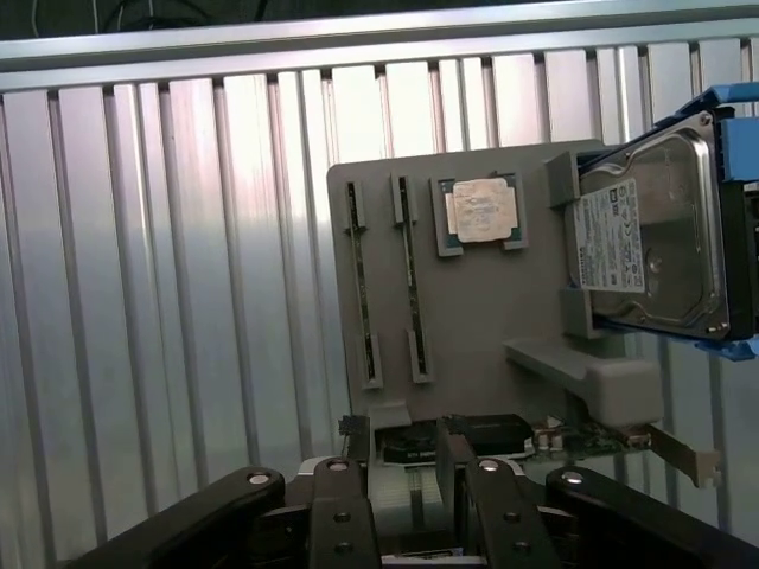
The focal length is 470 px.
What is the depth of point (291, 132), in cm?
34.2
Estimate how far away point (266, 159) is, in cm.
34.2
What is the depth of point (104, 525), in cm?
34.4
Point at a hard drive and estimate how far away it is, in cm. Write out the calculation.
Pixel: (657, 231)
Endpoints: (641, 139), (674, 333)
Span in pixels = √((674 − 641)² + (333 − 139)²) = 197 px
True span ≈ 10.1 cm
Distance from the camera = focal length × true span / span in pixels = 470 × 10.1 / 197 = 24.1 cm
